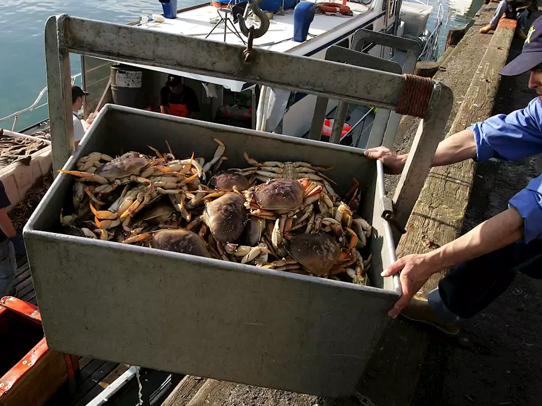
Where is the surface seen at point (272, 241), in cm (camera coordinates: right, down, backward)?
(1, 18, -217)

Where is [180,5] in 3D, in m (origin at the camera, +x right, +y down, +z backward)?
(-4.32, -9.46, -21.37)

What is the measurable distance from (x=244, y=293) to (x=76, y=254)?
629 millimetres

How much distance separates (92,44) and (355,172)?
5.13ft

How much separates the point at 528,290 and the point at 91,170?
322 cm

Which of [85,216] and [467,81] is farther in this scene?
[467,81]

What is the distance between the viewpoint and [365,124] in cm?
1009

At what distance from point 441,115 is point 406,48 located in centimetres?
380

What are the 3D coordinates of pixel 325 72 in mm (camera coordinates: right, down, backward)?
(230, -554, -1906)

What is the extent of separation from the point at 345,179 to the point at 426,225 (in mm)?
1070

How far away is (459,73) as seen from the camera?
7.75 metres

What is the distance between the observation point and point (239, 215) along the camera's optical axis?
2.19 m

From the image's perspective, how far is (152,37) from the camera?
1.89 meters

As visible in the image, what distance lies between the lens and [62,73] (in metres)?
2.01

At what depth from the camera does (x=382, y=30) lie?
1177 cm

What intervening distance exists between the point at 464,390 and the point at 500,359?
0.40 metres

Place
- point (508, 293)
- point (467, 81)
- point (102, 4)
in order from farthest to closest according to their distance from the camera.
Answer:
point (102, 4) > point (467, 81) > point (508, 293)

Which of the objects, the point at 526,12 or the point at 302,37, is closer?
the point at 302,37

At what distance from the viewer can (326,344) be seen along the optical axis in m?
1.77

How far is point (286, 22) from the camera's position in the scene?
891 cm

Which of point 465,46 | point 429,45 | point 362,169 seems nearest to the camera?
point 362,169

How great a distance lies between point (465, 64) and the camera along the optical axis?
830cm

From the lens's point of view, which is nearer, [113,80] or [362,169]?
[362,169]
